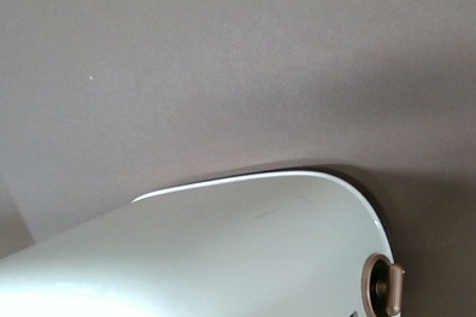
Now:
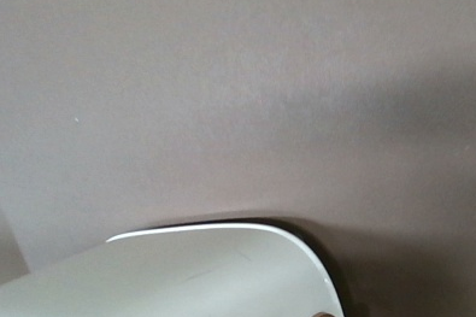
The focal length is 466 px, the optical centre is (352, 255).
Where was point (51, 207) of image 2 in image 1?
[61, 174]
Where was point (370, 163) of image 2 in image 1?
[418, 102]
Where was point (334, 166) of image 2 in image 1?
[380, 108]
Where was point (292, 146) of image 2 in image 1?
[335, 90]
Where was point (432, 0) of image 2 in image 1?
out of view
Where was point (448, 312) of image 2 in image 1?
out of view
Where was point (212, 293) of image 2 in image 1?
[279, 231]
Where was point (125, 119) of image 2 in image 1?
[148, 73]
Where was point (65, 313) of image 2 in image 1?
[138, 254]
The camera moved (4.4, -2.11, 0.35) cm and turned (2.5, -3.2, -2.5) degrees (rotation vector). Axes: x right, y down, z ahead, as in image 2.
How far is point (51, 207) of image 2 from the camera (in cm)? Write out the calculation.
In image 1: (61, 174)
Lens distortion: small
Without the rotation = (61, 174) rotated by (-2.5, 3.2, 2.5) degrees = (101, 186)
Disparity in x = 101 - 51 = 50 px
Pixels from centre = 101 - 352 = -251 px
Depth = (focal length * move right - pixels from centre * move ahead) / disparity = (466 * 4.4 - (-251) * 0.35) / 50 = (2050.4 - (-87.85)) / 50 = 2138.25 / 50 = 42.8 cm
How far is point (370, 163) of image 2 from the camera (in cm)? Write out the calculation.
In image 1: (418, 102)
Lens distortion: small
Without the rotation = (418, 102) rotated by (-2.5, 3.2, 2.5) degrees = (450, 126)
Disparity in x = 450 - 370 = 80 px
Pixels from centre = 450 - 352 = 98 px
Depth = (focal length * move right - pixels from centre * move ahead) / disparity = (466 * 4.4 - 98 * 0.35) / 80 = (2050.4 - 34.3) / 80 = 2016.1 / 80 = 25.2 cm
